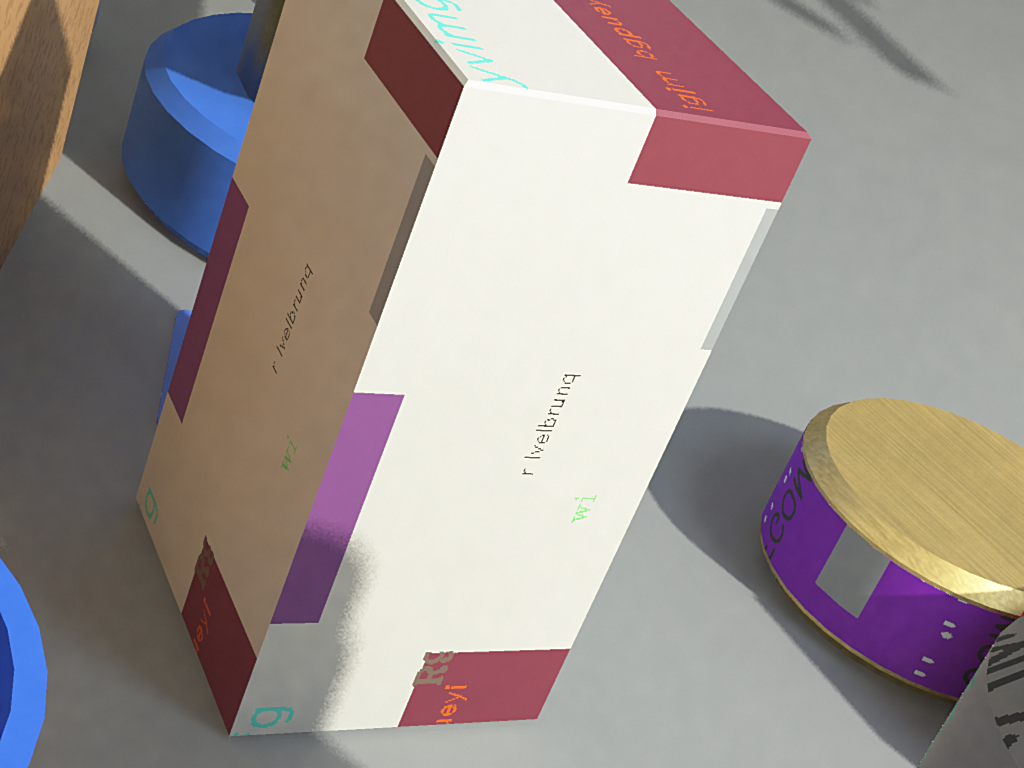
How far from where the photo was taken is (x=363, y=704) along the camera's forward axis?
1.126 ft

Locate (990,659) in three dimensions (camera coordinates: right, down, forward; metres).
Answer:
(0.057, 0.033, 0.214)

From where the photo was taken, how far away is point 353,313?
0.974 ft

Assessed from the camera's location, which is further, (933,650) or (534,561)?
(933,650)

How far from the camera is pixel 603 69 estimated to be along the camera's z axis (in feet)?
0.963

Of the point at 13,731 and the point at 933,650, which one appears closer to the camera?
the point at 13,731

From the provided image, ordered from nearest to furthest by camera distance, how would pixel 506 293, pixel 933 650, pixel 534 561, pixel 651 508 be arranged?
pixel 506 293 → pixel 534 561 → pixel 933 650 → pixel 651 508

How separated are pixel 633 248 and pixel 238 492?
0.089 metres

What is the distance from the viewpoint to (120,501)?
38.1cm

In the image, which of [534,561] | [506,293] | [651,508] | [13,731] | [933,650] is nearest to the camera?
[13,731]

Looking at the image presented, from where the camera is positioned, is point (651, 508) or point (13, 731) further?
point (651, 508)

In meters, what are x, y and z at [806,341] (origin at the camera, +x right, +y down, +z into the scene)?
(0.092, -0.013, 0.566)

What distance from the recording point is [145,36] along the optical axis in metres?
0.586

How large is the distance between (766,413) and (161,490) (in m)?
0.206

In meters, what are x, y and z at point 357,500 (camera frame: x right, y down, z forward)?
(-0.026, 0.020, 0.311)

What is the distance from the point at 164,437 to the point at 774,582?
6.22 inches

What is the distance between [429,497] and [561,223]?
0.057 m

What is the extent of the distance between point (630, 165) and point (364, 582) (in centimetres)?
9.0

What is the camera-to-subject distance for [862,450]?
439 millimetres

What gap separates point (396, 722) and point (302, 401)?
0.074 meters

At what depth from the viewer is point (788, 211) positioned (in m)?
0.653

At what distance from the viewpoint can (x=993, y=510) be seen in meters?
0.436

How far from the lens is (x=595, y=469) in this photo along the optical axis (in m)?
0.330
